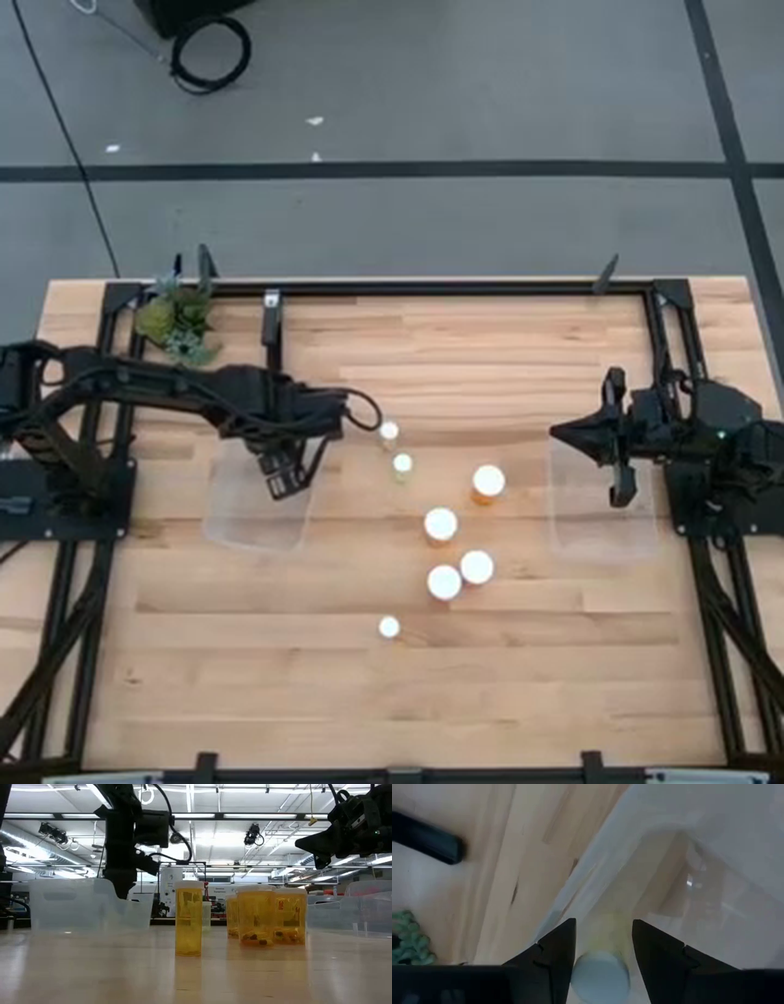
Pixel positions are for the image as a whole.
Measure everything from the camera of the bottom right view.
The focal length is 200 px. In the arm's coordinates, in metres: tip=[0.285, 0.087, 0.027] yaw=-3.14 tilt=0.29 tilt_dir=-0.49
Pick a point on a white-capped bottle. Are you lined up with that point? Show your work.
White-capped bottle: pixel (600, 974)
Where the gripper would land: (608, 930)
Error right in the picture ≈ 0.002 m
Error up in the picture ≈ -0.010 m
Picture right, in the arm's axes = (cos(yaw), sin(yaw)) = (cos(-3.14), sin(-3.14)) = (-1.000, -0.002)
Picture up, in the arm's axes = (-sin(yaw), cos(yaw)) = (0.002, -1.000)
Move = error right × picture right + error up × picture up = 0.002 × (-1.000, -0.002) + (-0.010) × (0.002, -1.000) = (-0.002, 0.010) m
Target = tip + move = (0.285, 0.087) + (-0.002, 0.010) = (0.283, 0.097) m
Length of the move = √((-0.002)² + 0.010²) = 0.010 m
Lined up (within 0.02 m)? 0.010 < 0.02, so yes
